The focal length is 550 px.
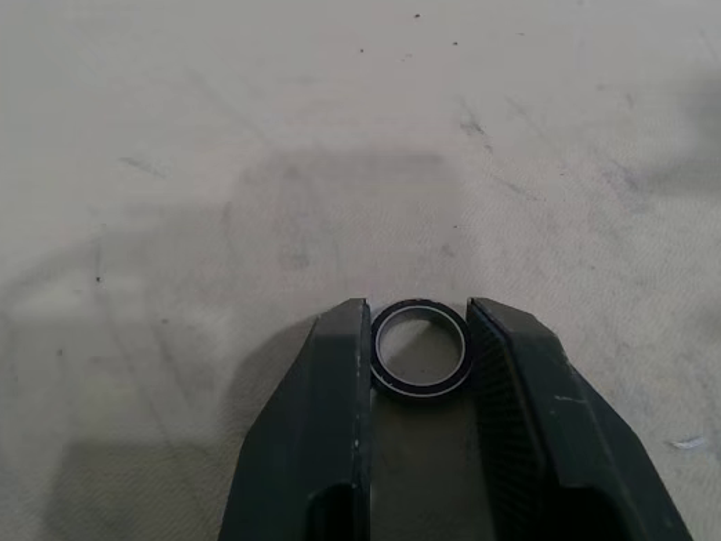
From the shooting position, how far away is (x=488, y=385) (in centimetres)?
8.6

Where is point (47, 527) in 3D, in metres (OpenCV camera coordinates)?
(-0.050, 0.041, 0.087)

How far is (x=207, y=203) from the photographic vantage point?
4.79 inches

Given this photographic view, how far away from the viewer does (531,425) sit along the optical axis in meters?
0.065

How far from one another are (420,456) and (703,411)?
51 millimetres

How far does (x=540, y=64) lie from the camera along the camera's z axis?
145 millimetres

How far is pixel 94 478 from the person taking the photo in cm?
9.1

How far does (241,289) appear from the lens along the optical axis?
0.110 m

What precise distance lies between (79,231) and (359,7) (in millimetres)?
100

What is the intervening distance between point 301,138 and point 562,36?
0.081m

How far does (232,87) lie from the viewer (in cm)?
14.2

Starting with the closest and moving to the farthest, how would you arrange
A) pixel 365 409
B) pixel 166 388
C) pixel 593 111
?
pixel 365 409 < pixel 166 388 < pixel 593 111

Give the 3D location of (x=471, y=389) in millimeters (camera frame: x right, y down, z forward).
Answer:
(20, 22, 99)

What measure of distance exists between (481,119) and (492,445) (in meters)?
0.083

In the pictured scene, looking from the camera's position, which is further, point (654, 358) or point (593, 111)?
point (593, 111)

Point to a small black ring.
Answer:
[420,348]

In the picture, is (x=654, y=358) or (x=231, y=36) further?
(x=231, y=36)

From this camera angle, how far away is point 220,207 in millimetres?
121
